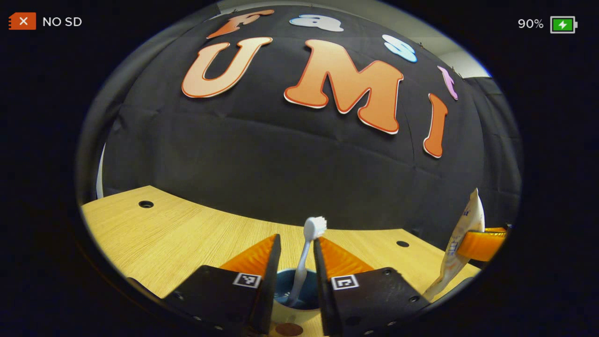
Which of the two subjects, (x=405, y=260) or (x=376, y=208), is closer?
(x=405, y=260)

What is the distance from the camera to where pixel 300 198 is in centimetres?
43.1

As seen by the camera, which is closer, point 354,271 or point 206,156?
point 354,271

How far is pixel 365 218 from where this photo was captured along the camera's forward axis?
1.568 ft

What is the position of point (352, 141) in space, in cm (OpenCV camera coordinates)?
(15.3, -10.1, 39.8)

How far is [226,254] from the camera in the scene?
238mm

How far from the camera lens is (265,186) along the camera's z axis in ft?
1.358

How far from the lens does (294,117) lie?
371 millimetres

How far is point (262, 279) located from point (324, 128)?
0.390m

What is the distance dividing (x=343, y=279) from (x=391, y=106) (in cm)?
52.0

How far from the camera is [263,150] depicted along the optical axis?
15.26 inches

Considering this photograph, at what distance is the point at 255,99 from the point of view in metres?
0.349

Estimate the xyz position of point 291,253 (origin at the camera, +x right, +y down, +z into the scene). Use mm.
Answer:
(-18, 223, 313)

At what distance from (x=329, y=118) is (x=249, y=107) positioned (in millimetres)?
219

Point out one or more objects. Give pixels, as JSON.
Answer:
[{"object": "white toothpaste tube", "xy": [463, 226]}, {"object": "small brown disc", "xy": [288, 330]}, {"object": "white toothbrush", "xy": [306, 252]}, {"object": "cup", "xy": [303, 294]}]

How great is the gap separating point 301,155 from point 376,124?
25.3 cm

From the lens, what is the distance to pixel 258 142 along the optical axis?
15.01 inches
